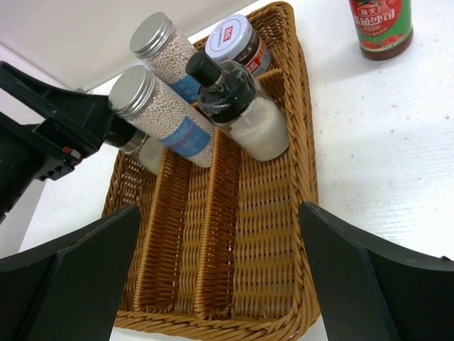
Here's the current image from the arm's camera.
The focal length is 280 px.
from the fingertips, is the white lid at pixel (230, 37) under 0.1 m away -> no
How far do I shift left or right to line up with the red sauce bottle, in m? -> 0.157 m to the right
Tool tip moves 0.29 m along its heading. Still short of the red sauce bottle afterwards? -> no
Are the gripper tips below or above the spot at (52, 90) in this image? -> below
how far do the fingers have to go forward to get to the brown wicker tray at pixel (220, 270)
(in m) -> 0.026 m
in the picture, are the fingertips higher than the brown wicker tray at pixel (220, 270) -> yes
